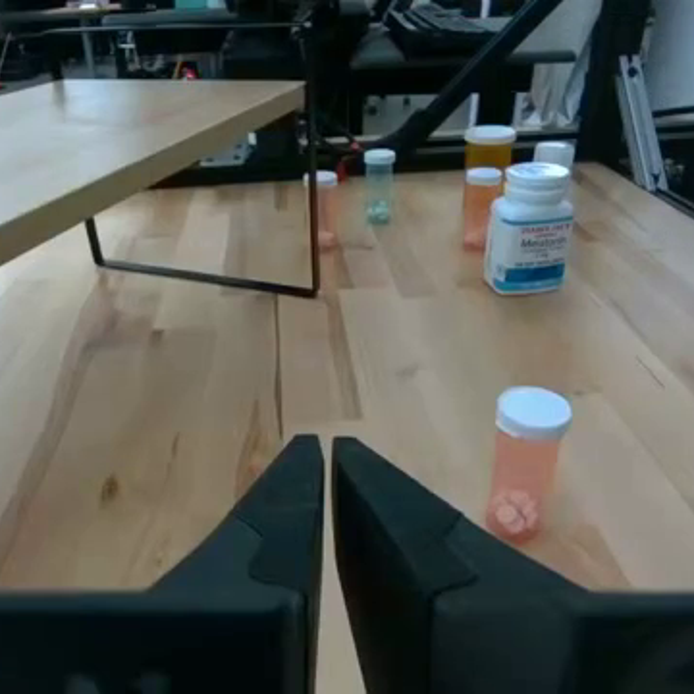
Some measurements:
The pink vial near <531, 407> - right of the hand or not? (Y/N)
Y.

Is the bottle near <531, 213> less than 100 centimetres from where the fingers end? (Y/N)
Y.

How far must I push the gripper forward so the fingertips line up with the pink vial near <531, 407>? A rough figure will do. Tell me briefly.
About 14 centimetres.

